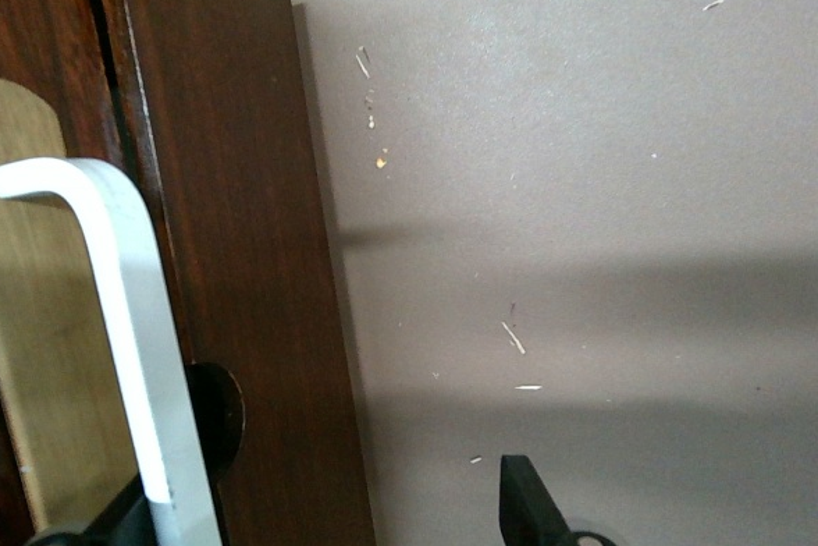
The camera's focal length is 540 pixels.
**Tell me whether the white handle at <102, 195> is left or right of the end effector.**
Left

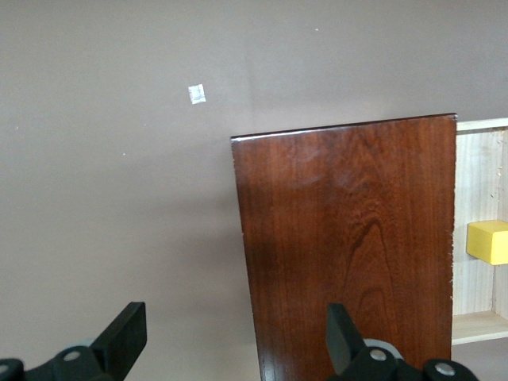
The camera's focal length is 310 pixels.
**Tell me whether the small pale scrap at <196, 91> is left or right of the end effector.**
Left

